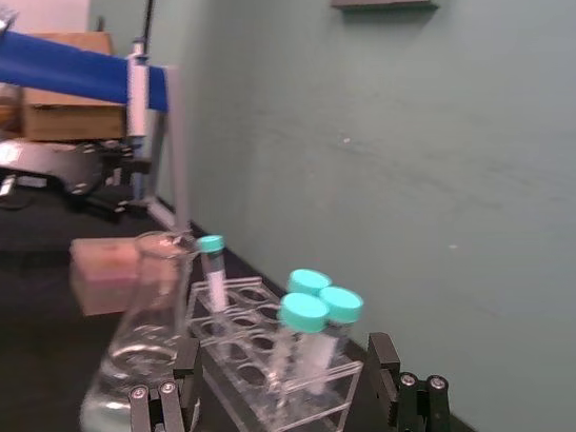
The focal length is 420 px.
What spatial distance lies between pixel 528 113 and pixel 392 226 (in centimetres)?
32.8

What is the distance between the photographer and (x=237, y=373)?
389 millimetres

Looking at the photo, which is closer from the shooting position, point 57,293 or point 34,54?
point 57,293

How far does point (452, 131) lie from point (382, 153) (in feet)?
0.513

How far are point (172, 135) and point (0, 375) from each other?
1.405 ft

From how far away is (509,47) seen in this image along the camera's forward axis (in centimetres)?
70.5

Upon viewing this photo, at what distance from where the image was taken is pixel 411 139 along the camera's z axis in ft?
2.789

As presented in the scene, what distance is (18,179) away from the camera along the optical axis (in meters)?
0.374

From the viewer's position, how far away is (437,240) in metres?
0.819

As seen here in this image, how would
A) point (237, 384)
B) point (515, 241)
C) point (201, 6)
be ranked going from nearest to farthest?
point (237, 384) → point (515, 241) → point (201, 6)

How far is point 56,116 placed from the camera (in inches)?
69.04

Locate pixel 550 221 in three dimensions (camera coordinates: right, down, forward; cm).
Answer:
(41.6, 0.9, 67.5)

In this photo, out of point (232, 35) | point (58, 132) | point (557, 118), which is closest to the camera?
point (557, 118)

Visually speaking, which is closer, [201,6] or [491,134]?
[491,134]

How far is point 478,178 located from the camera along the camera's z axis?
75.4cm

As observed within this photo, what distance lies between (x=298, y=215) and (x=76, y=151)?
734mm

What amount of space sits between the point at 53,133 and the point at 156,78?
1.423m

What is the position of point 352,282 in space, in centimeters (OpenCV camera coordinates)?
(14.9, 15.6, 98.0)

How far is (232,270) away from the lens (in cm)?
63.5

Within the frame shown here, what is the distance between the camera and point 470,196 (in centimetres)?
76.7

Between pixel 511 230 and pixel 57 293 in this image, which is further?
pixel 511 230

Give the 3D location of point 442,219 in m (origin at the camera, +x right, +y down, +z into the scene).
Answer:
(0.296, 0.007, 0.809)

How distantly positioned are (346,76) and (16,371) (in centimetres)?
85.8
